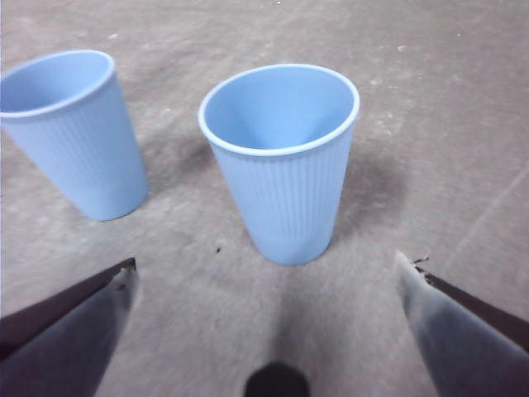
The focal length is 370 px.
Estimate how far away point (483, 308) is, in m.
0.096
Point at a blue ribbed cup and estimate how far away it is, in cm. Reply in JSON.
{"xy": [276, 123], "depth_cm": 24.0}
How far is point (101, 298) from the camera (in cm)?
10.2
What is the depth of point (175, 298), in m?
0.238
